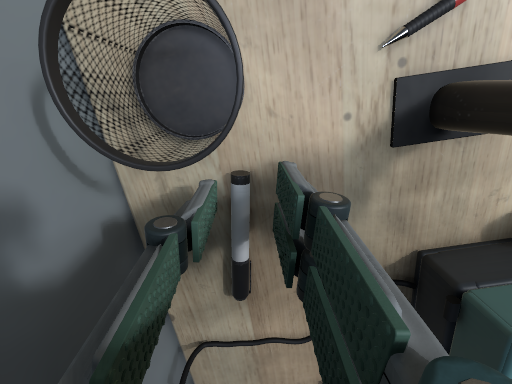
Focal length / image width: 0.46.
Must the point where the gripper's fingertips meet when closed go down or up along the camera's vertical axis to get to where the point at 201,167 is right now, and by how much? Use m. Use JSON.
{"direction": "up", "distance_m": 0.034}

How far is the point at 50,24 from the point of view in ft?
0.31

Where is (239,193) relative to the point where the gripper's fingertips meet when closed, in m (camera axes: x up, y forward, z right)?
(0.011, 0.035, -0.007)

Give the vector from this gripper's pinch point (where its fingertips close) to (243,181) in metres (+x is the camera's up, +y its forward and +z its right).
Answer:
(0.021, 0.031, -0.004)

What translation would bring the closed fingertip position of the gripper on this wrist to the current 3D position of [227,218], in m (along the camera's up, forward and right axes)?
(-0.013, 0.062, -0.020)

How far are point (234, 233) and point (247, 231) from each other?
0.01 metres

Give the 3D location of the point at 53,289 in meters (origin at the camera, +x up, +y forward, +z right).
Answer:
(-0.056, 0.142, -0.116)

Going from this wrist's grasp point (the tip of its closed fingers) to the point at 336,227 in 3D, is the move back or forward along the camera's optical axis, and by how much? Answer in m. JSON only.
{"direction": "back", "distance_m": 0.080}

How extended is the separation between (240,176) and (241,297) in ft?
0.42

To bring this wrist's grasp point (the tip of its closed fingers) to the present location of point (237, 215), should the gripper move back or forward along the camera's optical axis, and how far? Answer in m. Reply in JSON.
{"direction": "forward", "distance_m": 0.042}

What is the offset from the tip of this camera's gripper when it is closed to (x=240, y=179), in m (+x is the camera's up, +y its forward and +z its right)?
(0.023, 0.030, -0.006)

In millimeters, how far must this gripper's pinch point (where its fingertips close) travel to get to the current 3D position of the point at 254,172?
55

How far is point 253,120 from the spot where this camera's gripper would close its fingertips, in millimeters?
77

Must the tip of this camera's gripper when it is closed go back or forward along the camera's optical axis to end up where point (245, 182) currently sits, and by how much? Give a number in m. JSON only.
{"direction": "forward", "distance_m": 0.032}

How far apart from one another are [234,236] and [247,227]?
1.5 cm

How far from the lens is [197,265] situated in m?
0.26

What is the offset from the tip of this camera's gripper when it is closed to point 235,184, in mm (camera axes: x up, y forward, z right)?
(19, 32, -10)

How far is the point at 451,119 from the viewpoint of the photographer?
186 millimetres

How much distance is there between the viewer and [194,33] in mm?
178

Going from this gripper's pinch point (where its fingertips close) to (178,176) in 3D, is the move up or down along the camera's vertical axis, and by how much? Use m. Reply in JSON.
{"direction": "up", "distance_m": 0.026}
